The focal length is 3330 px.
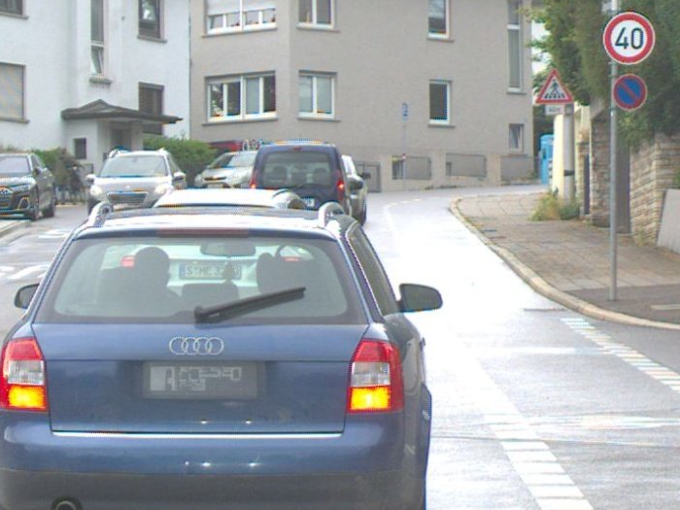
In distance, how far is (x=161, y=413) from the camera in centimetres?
1178

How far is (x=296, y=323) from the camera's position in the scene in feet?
39.7

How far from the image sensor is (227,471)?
11.8 metres

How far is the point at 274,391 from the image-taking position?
11852 millimetres

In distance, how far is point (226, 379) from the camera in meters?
11.8

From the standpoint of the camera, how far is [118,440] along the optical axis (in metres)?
11.9

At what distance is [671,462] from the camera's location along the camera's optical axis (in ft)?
61.0

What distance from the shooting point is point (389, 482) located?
38.9 feet

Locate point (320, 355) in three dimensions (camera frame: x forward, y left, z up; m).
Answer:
(11.96, 0.07, -0.36)

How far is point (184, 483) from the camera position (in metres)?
11.8

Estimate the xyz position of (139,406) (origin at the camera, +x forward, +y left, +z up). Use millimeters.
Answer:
(11605, 699, -525)

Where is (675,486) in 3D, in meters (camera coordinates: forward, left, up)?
(17.50, -1.76, -1.20)
